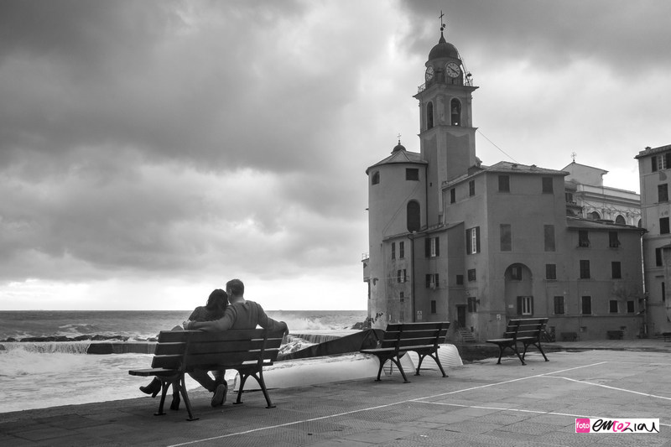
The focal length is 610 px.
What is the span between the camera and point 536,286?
146 ft

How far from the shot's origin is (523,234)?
4472cm

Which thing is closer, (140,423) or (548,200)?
(140,423)

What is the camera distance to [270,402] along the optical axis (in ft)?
24.6

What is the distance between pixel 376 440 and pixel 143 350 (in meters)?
39.5

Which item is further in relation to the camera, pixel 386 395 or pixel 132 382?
pixel 132 382

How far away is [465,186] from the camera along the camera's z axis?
1895 inches

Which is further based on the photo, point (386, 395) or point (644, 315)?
point (644, 315)

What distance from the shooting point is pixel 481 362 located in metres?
14.1

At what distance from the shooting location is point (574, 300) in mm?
44844

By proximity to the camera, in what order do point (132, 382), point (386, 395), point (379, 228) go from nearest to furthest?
point (386, 395), point (132, 382), point (379, 228)

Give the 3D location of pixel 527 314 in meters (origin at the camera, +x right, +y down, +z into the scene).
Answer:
(13.97, 6.60, 44.38)

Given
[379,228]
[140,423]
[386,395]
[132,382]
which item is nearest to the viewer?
[140,423]

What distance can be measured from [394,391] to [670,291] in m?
39.1

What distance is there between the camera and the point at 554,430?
18.9ft

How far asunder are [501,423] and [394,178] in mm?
50517

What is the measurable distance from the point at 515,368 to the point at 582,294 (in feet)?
118

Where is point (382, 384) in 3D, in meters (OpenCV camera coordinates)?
(0.77, 2.61, 9.88)

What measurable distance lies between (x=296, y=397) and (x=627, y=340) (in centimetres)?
4082

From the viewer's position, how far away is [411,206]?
5566 cm

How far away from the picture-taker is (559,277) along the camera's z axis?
44781 millimetres

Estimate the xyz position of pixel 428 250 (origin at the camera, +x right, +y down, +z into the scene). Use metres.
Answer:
(7.74, 2.24, 50.84)

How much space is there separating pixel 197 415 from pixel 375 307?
48.7 meters
